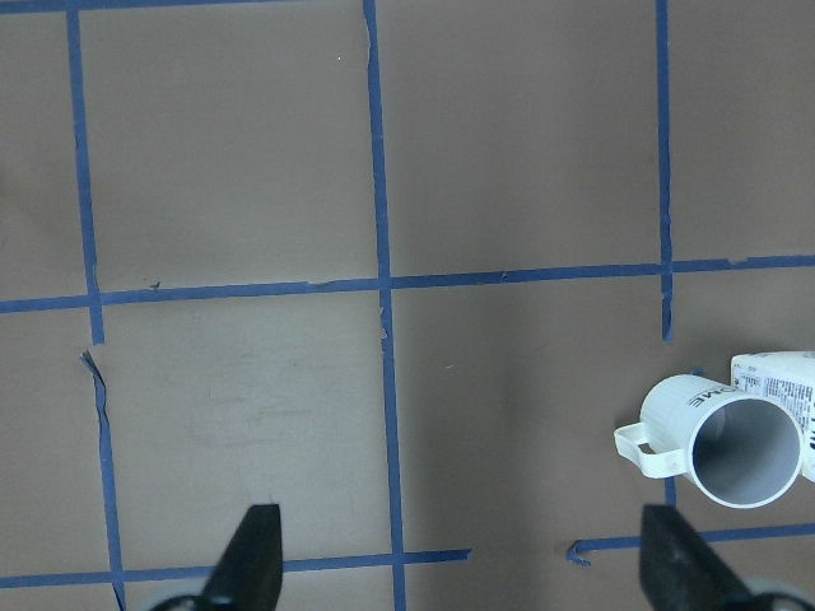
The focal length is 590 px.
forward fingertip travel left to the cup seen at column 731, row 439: 331 mm
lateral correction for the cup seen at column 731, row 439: right
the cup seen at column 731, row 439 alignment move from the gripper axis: 256 mm right, 92 mm down
